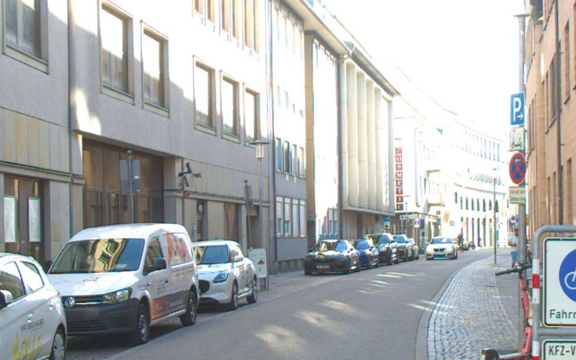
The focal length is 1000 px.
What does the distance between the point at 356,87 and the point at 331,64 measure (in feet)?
20.1

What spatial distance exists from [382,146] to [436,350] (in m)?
59.4

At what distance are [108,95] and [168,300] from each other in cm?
911

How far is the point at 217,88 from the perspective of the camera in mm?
34735

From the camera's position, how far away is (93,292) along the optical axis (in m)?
14.6

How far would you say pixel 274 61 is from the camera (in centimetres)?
4312

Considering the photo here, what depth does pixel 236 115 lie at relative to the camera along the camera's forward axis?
1477 inches

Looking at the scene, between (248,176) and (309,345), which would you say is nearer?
(309,345)

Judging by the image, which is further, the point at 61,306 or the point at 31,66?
the point at 31,66

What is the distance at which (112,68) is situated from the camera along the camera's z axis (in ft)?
82.9

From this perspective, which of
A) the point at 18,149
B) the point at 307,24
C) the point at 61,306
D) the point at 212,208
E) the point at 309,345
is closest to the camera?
the point at 61,306

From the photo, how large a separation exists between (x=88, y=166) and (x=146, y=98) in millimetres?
3400

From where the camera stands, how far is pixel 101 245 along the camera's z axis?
18.0 m

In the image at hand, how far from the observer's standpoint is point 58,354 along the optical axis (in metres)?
11.9

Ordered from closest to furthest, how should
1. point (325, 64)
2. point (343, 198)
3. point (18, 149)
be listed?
1. point (18, 149)
2. point (325, 64)
3. point (343, 198)

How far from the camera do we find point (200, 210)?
107 feet

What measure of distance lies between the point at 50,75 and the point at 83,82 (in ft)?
5.57

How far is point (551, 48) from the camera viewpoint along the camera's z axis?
117ft

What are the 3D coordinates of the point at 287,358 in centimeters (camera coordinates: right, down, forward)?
(-1, 214, 1252)

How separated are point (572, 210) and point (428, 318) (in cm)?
1310

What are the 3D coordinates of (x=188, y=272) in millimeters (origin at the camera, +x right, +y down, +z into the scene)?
(-1776, 1581, 17763)

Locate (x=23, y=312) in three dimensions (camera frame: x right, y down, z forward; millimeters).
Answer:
(-2867, 1364, 10710)

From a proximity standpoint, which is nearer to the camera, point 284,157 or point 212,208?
point 212,208
